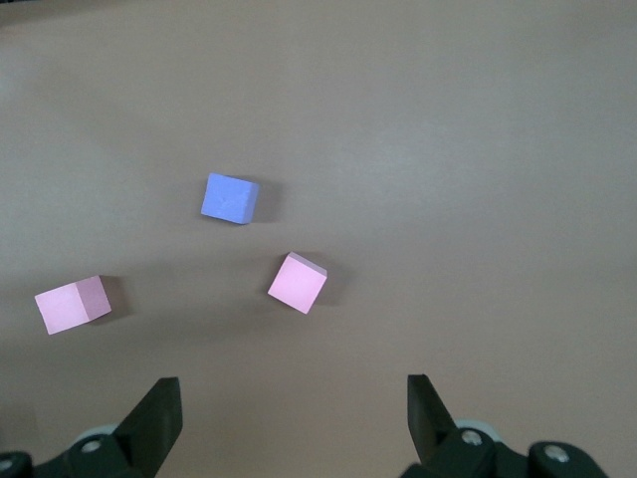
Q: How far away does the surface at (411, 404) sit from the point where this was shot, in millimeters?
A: 147mm
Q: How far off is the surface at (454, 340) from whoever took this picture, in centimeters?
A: 59.7cm
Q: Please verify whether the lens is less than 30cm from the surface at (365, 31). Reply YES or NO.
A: NO
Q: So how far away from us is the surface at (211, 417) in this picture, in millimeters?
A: 617mm
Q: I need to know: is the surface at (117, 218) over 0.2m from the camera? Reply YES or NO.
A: YES
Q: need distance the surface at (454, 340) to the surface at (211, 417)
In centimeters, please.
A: 40.6cm
